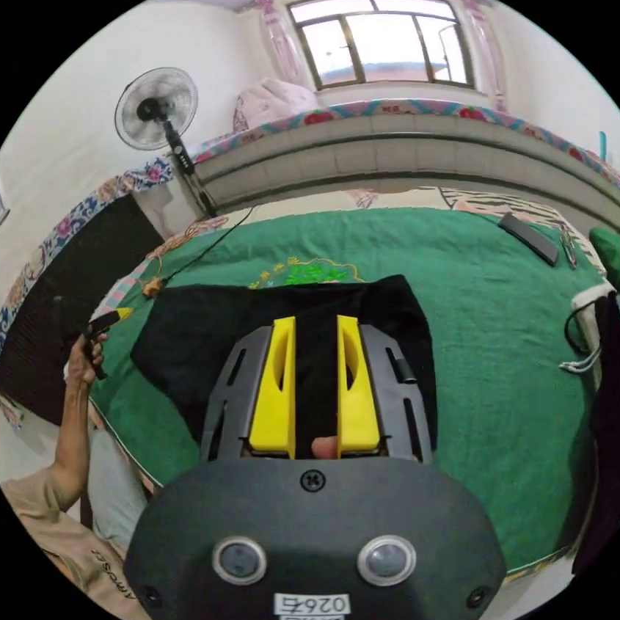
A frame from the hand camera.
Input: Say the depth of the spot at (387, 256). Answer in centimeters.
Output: 45.3 centimeters.
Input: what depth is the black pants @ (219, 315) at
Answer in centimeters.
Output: 44.7 centimeters.
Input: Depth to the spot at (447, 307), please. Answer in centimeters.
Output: 32.6 centimeters.
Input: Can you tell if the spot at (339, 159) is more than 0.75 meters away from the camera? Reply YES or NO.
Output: YES.
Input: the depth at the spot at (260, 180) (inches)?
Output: 51.5 inches.
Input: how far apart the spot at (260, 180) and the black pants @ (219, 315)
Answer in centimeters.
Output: 128.9 centimeters.
